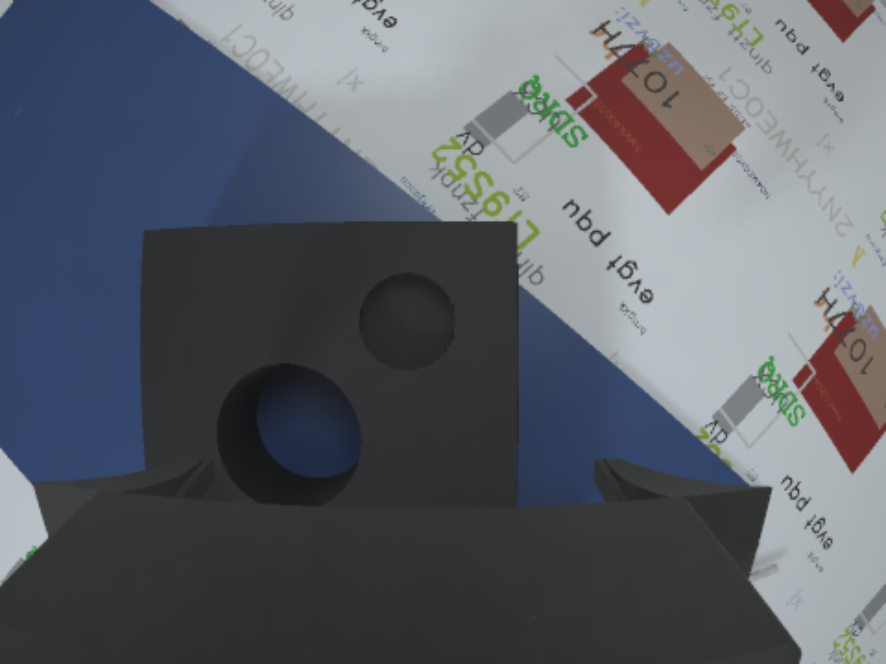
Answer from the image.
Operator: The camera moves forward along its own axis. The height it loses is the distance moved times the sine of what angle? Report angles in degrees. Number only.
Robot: 89
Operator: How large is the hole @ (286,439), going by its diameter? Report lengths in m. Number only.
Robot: 0.05
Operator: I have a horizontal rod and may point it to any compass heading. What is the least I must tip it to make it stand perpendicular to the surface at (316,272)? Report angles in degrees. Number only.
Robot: 90
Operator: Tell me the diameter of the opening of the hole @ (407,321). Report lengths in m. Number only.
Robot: 0.03
